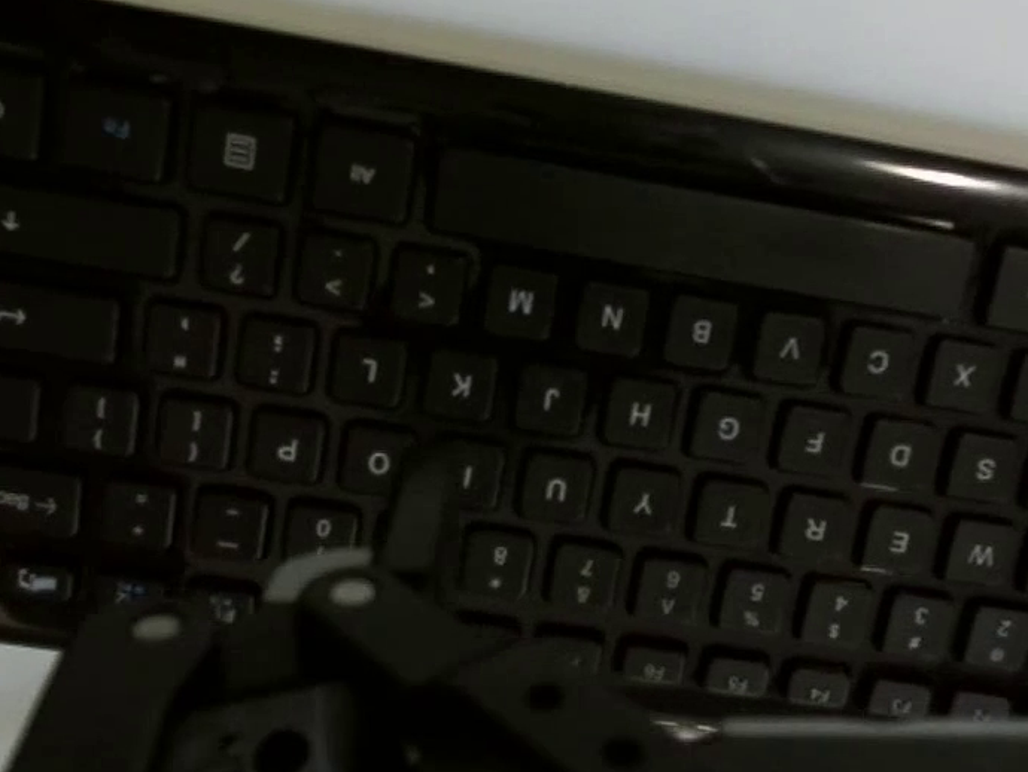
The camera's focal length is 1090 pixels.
(1) how long is the space bar
[centimetres]
Solution: roughly 11 centimetres
(2) How far back from the lens is the space bar (centimetres)?
Solution: roughly 22 centimetres
